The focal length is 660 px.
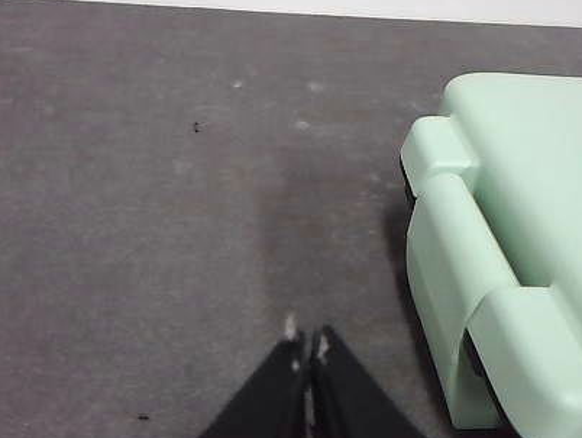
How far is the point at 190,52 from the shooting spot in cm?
56.6

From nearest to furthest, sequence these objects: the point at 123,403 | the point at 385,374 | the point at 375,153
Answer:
the point at 123,403
the point at 385,374
the point at 375,153

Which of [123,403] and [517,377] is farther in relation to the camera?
[123,403]

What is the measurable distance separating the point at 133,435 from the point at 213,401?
0.03 meters

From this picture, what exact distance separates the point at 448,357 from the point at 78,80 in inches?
14.55

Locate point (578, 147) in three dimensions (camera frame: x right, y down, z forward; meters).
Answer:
(0.121, -0.030, 0.273)

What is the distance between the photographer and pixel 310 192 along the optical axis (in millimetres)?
395

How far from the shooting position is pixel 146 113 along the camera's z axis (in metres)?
0.46

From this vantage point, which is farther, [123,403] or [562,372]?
[123,403]

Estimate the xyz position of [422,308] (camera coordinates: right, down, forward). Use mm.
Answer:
(57, 39, 286)

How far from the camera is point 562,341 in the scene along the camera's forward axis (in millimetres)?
188

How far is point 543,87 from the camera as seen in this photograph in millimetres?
325

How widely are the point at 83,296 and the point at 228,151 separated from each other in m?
0.15

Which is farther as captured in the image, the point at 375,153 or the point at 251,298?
the point at 375,153

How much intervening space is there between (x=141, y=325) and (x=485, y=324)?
154 mm

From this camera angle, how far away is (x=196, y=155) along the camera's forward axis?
419 millimetres

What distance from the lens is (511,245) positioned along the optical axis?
23.9 centimetres

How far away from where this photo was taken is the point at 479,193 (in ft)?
0.89

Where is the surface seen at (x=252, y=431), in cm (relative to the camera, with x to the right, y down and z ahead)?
(-0.5, 2.9, 9.3)

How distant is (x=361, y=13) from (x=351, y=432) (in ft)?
2.14

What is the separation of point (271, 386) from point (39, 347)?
0.670ft

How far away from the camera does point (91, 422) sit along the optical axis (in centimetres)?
25.1

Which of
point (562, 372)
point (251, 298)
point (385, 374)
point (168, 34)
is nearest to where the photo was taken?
point (562, 372)
